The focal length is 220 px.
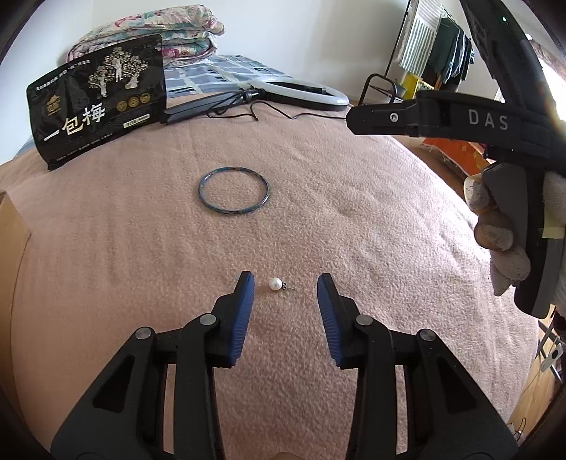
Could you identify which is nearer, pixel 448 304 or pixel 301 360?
pixel 301 360

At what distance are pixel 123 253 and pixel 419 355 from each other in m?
0.20

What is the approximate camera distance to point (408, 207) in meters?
0.24

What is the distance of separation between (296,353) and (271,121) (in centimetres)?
32.9

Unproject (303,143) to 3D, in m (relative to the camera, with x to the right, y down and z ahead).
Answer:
(0.029, -0.115, 0.301)

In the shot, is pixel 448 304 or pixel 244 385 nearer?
pixel 244 385

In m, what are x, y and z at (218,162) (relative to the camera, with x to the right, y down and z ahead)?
(-0.074, -0.068, 0.233)

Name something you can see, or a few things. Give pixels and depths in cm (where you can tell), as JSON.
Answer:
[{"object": "blanket", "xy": [354, 212], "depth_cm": 21.7}, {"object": "pearl", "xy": [275, 284], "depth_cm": 14.5}, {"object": "glove", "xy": [502, 226]}]

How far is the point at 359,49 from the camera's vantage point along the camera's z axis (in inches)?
55.49

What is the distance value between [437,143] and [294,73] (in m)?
1.22

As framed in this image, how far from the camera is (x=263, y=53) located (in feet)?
3.96

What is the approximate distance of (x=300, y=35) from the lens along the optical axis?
3.871 feet

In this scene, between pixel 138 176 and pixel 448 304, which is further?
pixel 138 176

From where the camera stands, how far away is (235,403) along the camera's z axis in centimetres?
9.1

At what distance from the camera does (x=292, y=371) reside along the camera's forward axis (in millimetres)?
111

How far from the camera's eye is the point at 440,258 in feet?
0.65

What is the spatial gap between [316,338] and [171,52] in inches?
42.86

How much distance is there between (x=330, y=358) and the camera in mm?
119
